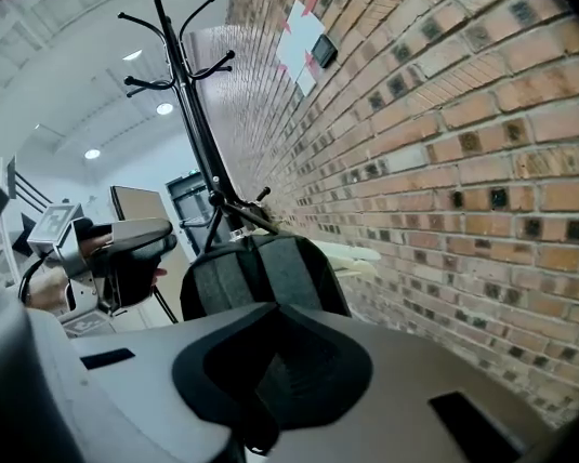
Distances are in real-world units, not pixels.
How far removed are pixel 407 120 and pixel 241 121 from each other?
161.8cm

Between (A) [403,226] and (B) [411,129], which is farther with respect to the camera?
(A) [403,226]

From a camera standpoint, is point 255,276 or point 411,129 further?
point 411,129

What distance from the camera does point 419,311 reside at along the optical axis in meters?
0.478

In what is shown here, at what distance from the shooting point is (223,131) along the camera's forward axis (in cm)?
259.5

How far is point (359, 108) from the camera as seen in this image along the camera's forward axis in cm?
37.6

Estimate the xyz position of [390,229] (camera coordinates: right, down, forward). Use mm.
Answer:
(332, -4, 494)

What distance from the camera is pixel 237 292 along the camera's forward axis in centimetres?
19.8

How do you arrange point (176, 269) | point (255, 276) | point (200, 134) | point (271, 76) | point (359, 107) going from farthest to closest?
point (176, 269), point (271, 76), point (359, 107), point (200, 134), point (255, 276)

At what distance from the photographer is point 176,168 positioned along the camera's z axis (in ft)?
14.704

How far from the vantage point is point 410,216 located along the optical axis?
403 millimetres

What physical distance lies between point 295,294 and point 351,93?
0.532 m

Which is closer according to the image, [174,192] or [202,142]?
[202,142]

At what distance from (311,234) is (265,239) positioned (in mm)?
906

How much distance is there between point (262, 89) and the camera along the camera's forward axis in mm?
764

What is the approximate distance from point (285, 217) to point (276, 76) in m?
1.124

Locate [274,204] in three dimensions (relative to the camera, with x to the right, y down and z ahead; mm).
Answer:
(-160, -281, 1698)

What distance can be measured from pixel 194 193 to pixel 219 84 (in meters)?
4.065

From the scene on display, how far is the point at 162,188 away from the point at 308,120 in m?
5.774

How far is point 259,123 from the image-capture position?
1065 mm

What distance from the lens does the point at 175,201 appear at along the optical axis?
466.1 centimetres

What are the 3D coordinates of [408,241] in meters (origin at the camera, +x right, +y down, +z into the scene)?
(0.365, 0.033, 0.441)

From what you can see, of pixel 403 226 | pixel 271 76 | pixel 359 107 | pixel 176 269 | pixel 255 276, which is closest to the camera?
pixel 255 276
